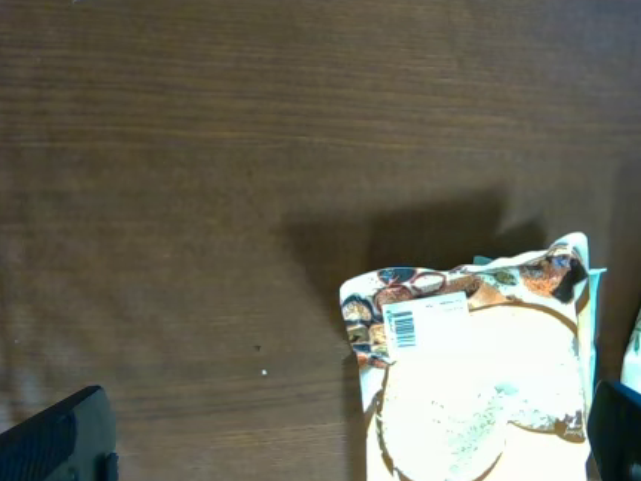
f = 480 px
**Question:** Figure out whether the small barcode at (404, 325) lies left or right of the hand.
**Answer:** right

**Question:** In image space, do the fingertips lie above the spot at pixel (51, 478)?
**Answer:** yes

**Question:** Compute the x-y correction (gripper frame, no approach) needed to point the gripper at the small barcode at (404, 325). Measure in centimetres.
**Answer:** right: 3, then down: 9

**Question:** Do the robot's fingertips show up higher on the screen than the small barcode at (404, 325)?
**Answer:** no

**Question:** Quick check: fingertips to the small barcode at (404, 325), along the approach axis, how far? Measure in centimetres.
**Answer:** 16

